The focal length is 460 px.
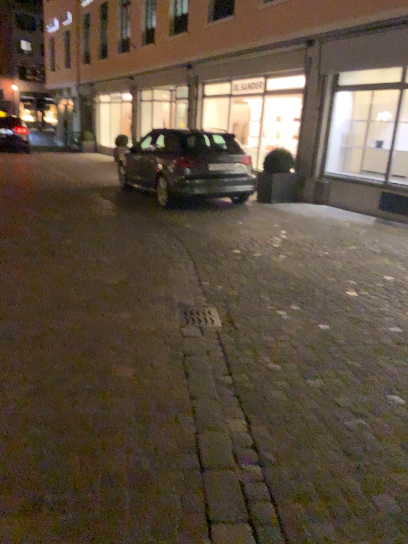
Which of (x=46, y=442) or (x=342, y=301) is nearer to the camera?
(x=46, y=442)

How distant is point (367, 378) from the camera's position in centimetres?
269

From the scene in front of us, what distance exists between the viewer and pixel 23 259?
15.1ft

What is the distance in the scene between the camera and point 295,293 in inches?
162

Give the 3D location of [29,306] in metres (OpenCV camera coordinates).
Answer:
(-1.33, 0.31, 3.50)

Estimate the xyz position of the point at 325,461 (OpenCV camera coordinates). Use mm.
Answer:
(535, 856, 1997)

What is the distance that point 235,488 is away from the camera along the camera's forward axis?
1.83m

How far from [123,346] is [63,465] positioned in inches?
44.3

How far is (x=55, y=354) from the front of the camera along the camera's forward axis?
2764mm

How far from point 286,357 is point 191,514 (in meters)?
1.42

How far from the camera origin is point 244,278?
177 inches

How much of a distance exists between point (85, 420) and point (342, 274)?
10.7ft

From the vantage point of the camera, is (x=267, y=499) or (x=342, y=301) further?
(x=342, y=301)

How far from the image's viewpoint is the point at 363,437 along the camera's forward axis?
216 centimetres

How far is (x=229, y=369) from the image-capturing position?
9.06 feet

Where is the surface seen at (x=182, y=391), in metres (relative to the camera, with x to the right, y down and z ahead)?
(-0.11, 0.68, 2.49)

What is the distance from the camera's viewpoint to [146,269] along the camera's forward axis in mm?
4578

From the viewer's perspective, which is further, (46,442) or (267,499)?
(46,442)

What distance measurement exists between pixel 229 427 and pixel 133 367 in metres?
0.74

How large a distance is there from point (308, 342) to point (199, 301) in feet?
3.50

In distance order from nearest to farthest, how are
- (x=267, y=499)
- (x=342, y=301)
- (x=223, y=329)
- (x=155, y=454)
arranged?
(x=267, y=499) < (x=155, y=454) < (x=223, y=329) < (x=342, y=301)

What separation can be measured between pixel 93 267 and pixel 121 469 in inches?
112

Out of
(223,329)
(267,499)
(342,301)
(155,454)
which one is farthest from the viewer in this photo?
(342,301)
